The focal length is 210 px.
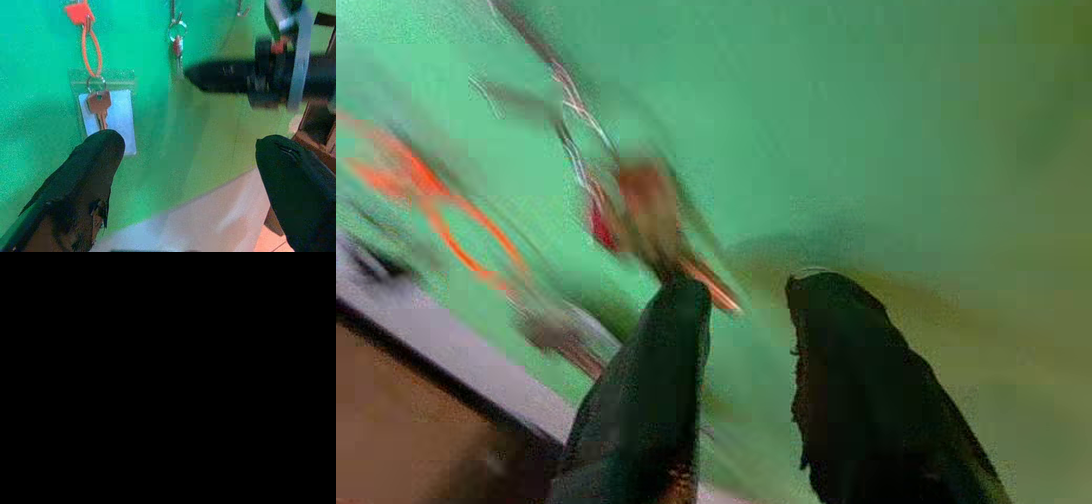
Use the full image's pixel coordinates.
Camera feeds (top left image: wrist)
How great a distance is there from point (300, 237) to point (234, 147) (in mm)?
294

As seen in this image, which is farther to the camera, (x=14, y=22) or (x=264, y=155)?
(x=14, y=22)

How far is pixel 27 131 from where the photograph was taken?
0.187m

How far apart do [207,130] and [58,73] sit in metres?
0.197

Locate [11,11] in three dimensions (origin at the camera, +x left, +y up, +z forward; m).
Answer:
(0.107, 0.077, 0.144)

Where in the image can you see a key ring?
(178, 32)

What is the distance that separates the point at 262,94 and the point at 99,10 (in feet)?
0.498

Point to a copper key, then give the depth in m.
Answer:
(98, 103), 0.199 m

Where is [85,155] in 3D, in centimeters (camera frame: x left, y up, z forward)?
(2.9, -1.0, 7.4)

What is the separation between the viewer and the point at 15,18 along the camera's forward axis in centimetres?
14.7

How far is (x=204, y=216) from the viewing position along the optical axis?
1.357ft

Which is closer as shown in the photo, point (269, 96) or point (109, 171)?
point (109, 171)

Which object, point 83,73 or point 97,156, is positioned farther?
point 83,73

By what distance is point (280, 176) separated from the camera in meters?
0.078

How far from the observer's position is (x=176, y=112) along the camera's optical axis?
0.846 feet

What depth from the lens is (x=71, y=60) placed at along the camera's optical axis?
0.578 ft

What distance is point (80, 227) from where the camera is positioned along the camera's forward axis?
0.063 meters

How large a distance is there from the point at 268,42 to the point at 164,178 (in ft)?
0.691

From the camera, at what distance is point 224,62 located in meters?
0.199
